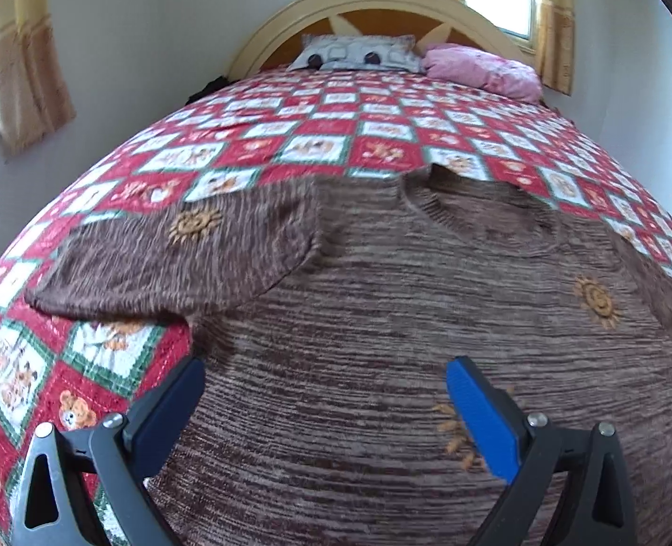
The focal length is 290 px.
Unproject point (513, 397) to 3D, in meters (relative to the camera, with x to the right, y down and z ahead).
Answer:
(0.102, 0.070, 0.132)

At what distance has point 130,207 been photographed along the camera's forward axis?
294 millimetres

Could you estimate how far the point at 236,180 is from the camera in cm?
31.4

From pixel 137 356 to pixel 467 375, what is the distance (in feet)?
0.622

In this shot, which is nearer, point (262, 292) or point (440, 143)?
point (262, 292)

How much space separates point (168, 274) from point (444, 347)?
0.686 ft

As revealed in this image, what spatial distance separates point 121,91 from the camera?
40.63 inches

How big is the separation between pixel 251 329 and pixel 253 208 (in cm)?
13.8

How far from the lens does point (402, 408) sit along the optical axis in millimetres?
134

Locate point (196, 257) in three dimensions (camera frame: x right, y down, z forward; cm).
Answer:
(-11.5, -1.3, 22.0)

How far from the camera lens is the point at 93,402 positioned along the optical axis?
0.124 metres

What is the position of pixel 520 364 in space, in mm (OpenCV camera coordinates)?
(115, 56, 147)

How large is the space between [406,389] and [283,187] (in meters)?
0.220

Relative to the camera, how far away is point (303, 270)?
0.204m

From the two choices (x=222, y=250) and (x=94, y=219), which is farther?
(x=94, y=219)

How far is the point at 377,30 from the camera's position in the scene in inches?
45.37

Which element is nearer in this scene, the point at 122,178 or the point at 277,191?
the point at 277,191

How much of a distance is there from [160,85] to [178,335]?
1967mm

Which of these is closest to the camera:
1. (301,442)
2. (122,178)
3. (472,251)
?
(301,442)

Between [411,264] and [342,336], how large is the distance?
0.080 meters

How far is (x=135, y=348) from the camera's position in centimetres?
15.8

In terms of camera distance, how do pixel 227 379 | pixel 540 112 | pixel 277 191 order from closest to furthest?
1. pixel 227 379
2. pixel 277 191
3. pixel 540 112

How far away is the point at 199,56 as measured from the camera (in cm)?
132.4
